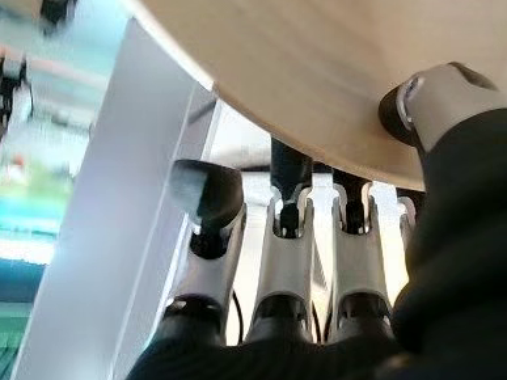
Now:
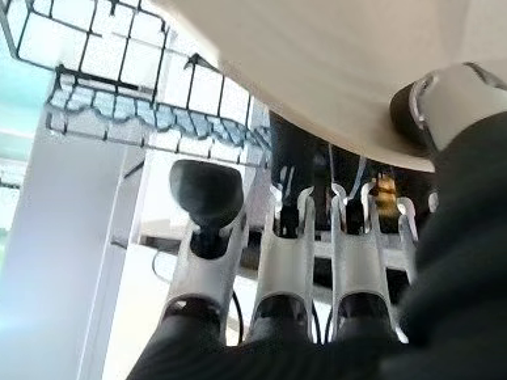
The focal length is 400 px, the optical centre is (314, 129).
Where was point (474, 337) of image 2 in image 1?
on the gripper
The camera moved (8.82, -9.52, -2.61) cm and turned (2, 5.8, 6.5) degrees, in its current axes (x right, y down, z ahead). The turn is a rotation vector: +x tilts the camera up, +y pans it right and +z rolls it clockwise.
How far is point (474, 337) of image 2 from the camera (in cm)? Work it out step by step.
In image 1: it moves with the camera, so can't triangulate
Depth by eye ≈ 4.5 cm
